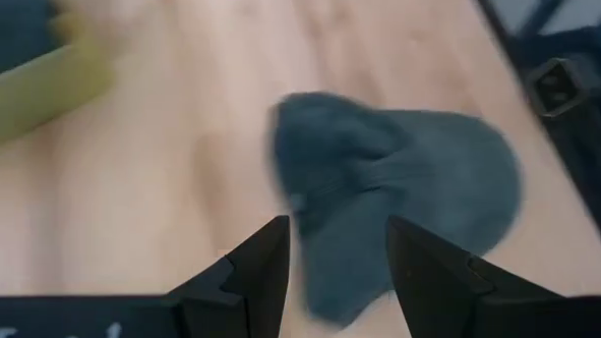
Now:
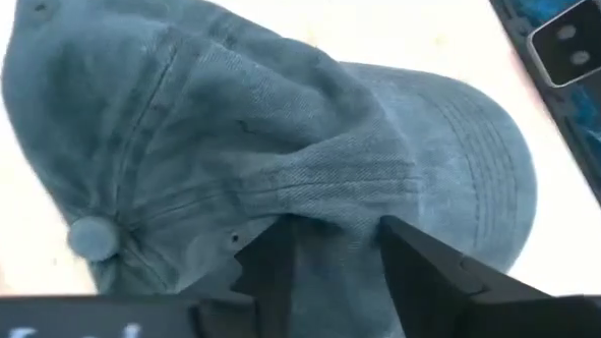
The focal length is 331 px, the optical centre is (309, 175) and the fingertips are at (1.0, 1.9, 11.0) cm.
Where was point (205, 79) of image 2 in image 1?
[339, 131]
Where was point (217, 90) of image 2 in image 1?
[344, 135]
